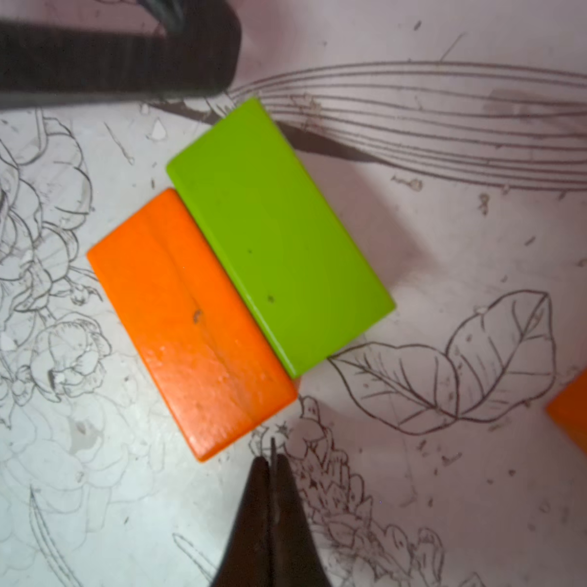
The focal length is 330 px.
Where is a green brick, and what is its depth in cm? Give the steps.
Pixel: (311, 288)
Edges: (205, 133), (345, 344)
Size in the image = sqrt((345 - 205)^2 + (344 - 133)^2) = 253 px
Real size ≈ 6.0 cm
Distance from the camera = focal length * real size / size in the image = 330 * 6.0 / 253 = 7.8 cm
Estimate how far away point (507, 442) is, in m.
0.10
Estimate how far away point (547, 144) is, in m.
0.10
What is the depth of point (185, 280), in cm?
8.4
